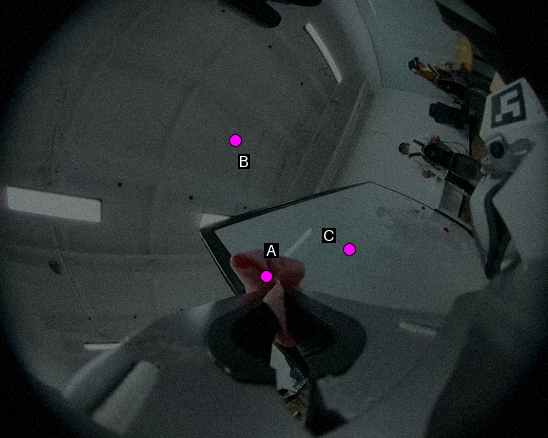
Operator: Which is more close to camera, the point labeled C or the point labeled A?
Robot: It looks like the point labeled A is nearer.
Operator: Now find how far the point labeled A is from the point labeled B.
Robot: I get 233.0cm.
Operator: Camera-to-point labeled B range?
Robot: Roughly 186.5cm.
